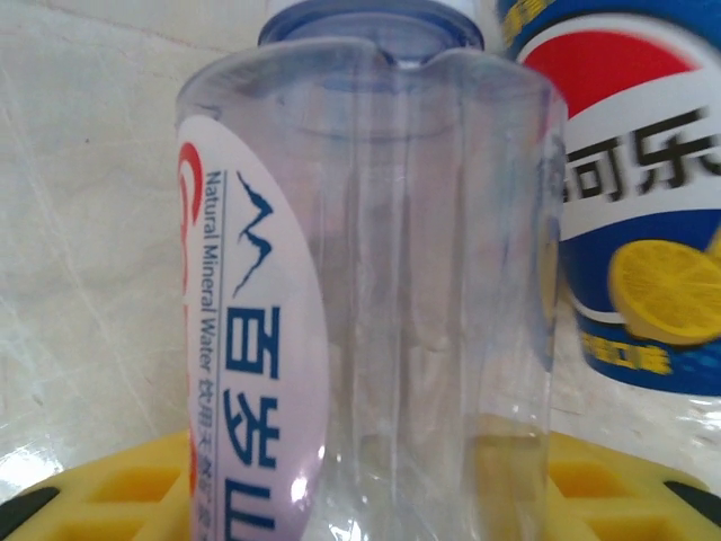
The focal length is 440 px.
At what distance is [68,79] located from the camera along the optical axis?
94mm

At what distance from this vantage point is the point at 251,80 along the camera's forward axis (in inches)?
2.53

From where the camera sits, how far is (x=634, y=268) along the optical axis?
0.072 meters

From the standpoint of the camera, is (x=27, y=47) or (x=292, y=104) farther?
(x=27, y=47)

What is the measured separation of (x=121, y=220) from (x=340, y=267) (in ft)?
0.200

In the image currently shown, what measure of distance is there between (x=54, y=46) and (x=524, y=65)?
0.315 ft

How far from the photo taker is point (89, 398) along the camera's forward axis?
0.096m

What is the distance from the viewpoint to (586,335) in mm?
90

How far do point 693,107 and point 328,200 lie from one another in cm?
5.3

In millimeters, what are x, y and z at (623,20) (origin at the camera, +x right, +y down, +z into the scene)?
(40, -37, 65)

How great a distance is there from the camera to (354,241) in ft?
0.204

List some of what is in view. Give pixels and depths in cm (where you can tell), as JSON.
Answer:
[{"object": "blue-labelled cola bottle", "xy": [642, 225], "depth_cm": 7.0}, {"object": "clear mineral water bottle", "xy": [383, 283]}]

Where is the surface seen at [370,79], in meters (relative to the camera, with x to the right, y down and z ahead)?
(0.002, -0.028, 0.065)

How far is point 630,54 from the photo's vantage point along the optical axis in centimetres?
6.5

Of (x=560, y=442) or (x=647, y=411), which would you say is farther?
(x=647, y=411)

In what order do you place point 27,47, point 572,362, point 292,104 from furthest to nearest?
point 572,362
point 27,47
point 292,104

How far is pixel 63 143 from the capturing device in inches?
3.69
